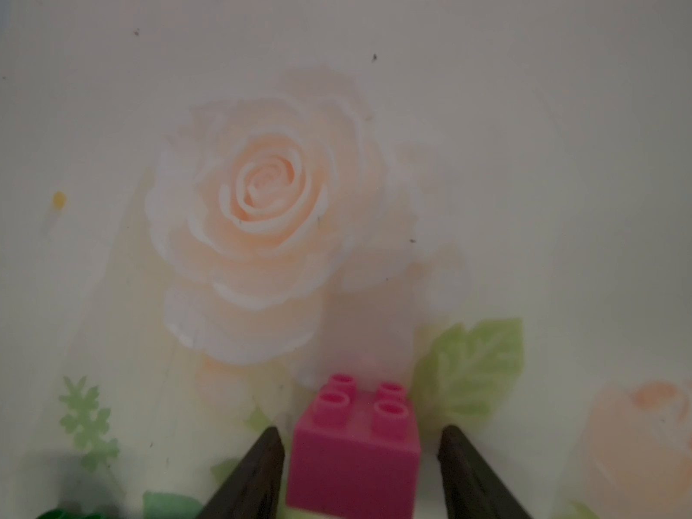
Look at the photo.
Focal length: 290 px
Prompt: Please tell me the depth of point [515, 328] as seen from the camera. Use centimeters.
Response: About 9.4 centimeters.

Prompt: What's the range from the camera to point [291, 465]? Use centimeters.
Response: I'd say 7.6 centimeters.

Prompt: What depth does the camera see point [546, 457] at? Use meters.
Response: Point [546, 457] sits about 0.090 meters away.

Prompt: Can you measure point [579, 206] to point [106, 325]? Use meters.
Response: I'd say 0.178 meters.

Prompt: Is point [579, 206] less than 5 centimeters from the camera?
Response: nope

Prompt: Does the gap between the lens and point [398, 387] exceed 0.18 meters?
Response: nope

